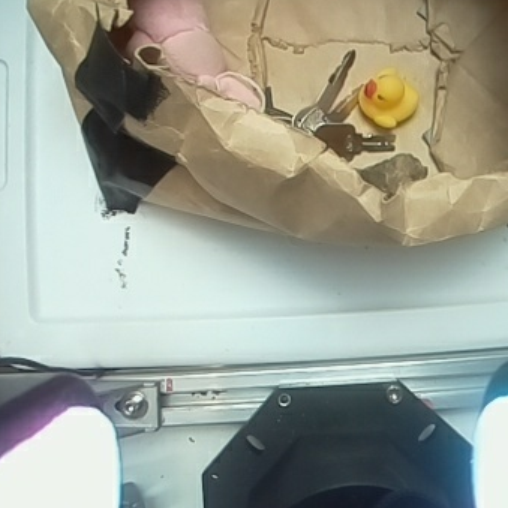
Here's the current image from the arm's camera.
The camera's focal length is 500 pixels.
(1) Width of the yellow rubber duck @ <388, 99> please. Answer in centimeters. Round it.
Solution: 3 centimeters.
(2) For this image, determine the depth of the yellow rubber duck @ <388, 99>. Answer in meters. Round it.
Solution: 0.27 meters.
